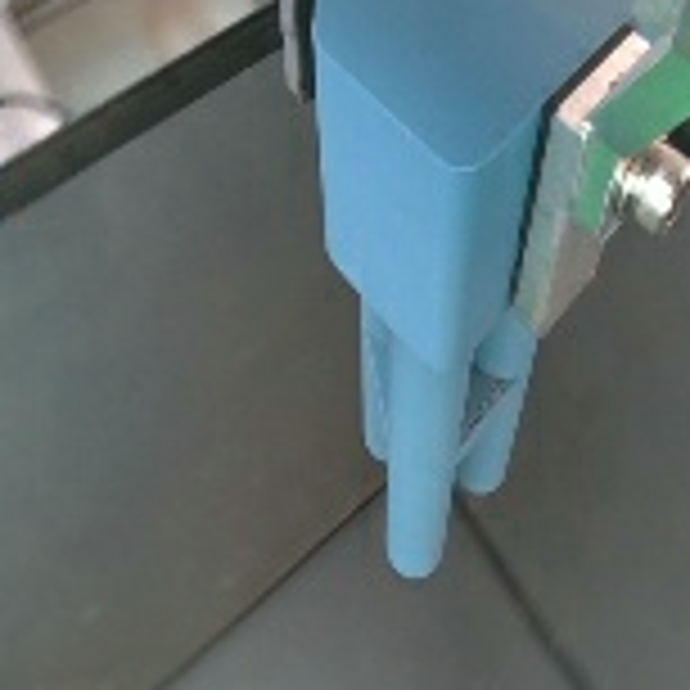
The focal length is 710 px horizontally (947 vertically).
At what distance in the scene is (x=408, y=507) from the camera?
8.31 inches

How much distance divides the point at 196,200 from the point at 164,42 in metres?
0.397

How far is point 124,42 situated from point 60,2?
92 millimetres

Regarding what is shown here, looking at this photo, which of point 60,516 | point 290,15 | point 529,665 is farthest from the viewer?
point 529,665

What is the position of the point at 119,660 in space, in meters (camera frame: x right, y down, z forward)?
(-0.123, 0.129, 0.396)

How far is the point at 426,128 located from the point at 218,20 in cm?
67.6

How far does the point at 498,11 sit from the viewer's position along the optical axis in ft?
0.423

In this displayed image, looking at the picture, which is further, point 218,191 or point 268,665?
point 268,665

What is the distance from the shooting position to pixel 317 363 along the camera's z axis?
1.383 feet

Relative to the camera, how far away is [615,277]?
1.252 ft

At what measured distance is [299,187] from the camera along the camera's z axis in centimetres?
40.6

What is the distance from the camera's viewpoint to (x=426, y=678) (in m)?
0.404

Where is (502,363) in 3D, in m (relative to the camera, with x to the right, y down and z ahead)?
(0.047, 0.004, 0.207)

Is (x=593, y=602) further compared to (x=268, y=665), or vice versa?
(x=268, y=665)

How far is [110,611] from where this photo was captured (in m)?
0.391

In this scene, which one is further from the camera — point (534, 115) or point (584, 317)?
point (584, 317)

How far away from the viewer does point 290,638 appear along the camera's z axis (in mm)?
420

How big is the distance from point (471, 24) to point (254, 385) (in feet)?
0.973

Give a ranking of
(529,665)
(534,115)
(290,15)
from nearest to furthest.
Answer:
(534,115) < (290,15) < (529,665)

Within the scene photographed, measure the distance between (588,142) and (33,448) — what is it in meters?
0.327

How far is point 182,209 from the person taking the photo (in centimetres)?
38.3

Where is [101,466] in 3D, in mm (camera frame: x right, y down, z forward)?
(-128, 48, 382)

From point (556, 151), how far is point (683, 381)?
27.5cm
